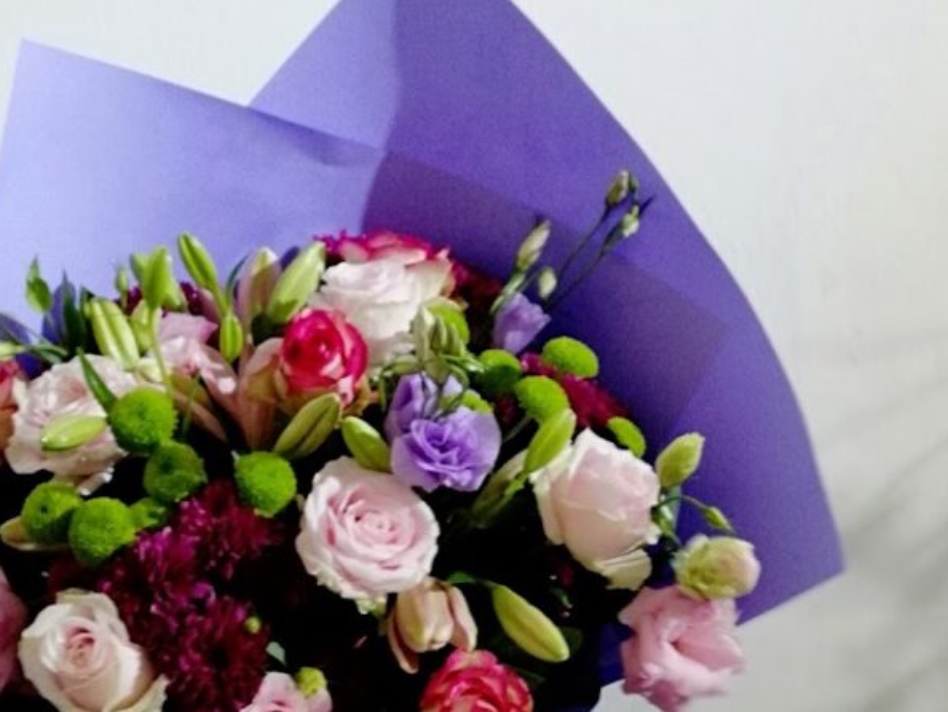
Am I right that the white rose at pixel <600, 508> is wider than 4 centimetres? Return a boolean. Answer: true
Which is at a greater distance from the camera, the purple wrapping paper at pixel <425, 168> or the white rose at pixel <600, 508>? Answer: The purple wrapping paper is the farther one.
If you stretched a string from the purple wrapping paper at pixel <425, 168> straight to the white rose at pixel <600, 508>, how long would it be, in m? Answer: 0.26 metres or so.
